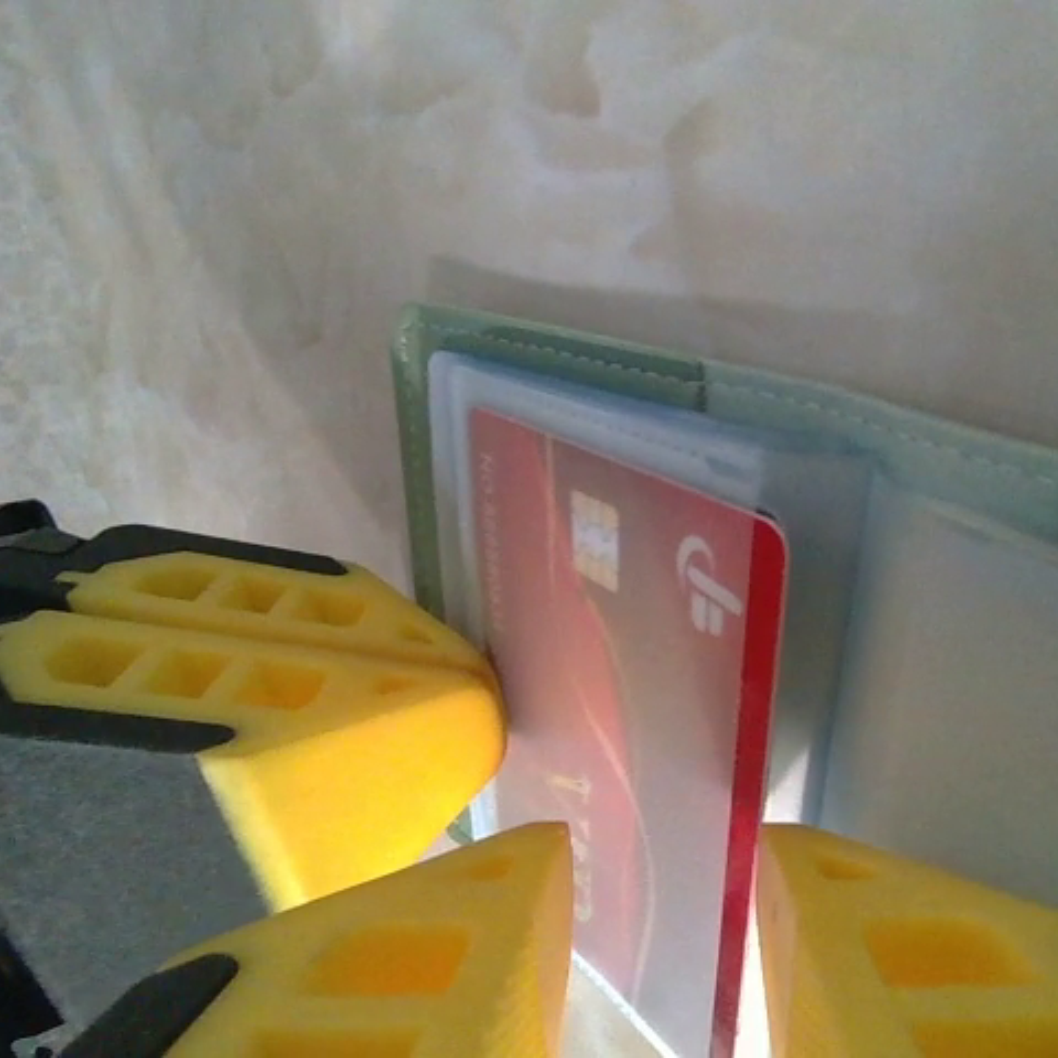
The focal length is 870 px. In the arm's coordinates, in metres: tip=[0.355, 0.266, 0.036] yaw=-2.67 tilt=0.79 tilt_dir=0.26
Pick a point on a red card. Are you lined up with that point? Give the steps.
Red card: at (629, 585)
Going straight down, the gripper lands at: (725, 827)
Error right in the image ≈ -0.014 m
Error up in the image ≈ 0.026 m
Image right, in the arm's axes = (cos(yaw), sin(yaw)) = (cos(-2.67), sin(-2.67)) = (-0.891, -0.454)
Image up, in the arm's axes = (-sin(yaw), cos(yaw)) = (0.454, -0.891)
Move = error right · image right + error up · image up = -0.014 · (-0.891, -0.454) + 0.026 · (0.454, -0.891) = (0.024, -0.017) m
New position = tip + move = (0.355, 0.266) + (0.024, -0.017) = (0.379, 0.249) m
Length of the move = √(0.024² + (-0.017)²) = 0.029 m
Lined up (within 0.02 m)? 0.029 ≥ 0.02, so no
